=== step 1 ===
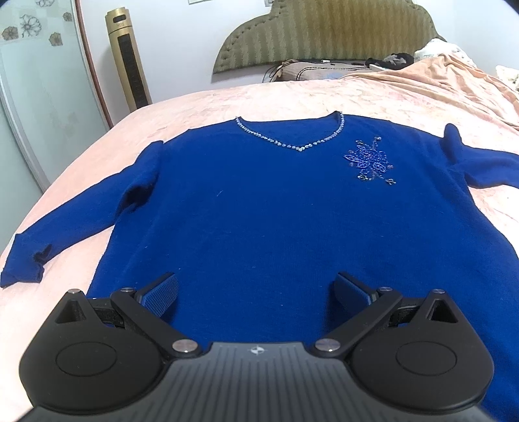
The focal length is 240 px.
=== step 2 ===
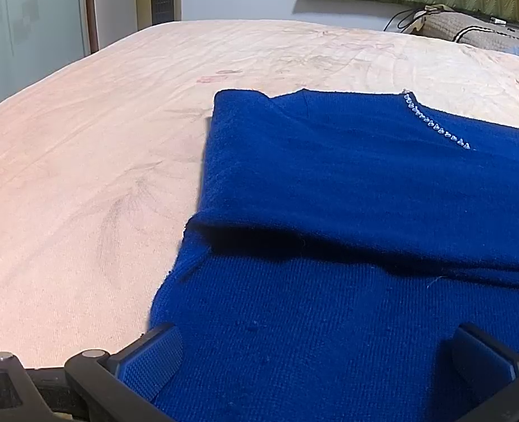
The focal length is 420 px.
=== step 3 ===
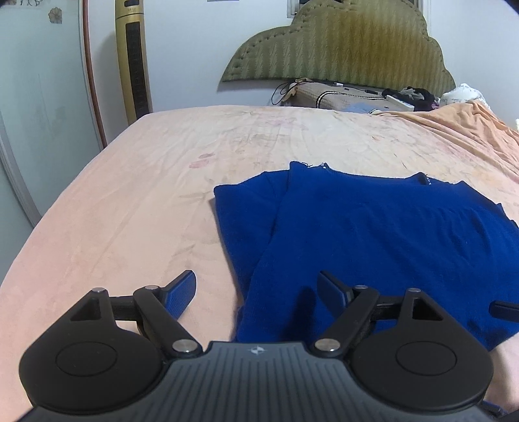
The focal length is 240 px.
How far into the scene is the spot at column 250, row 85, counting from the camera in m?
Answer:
The camera is 1.236 metres from the spot at column 250, row 85.
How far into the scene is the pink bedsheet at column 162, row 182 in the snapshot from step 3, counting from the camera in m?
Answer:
It's 0.305 metres away.
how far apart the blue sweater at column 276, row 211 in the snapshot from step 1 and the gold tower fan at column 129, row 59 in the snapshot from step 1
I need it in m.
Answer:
Best guess: 1.241 metres.
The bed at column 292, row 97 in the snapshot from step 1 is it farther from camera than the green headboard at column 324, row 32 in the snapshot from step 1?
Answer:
No.
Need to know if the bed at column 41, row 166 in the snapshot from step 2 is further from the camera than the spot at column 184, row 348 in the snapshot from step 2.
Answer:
Yes.
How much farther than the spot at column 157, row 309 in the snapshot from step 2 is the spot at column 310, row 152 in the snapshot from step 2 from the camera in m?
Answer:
Estimated 0.094 metres.
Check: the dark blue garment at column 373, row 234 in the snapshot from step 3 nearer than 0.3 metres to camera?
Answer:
Yes.
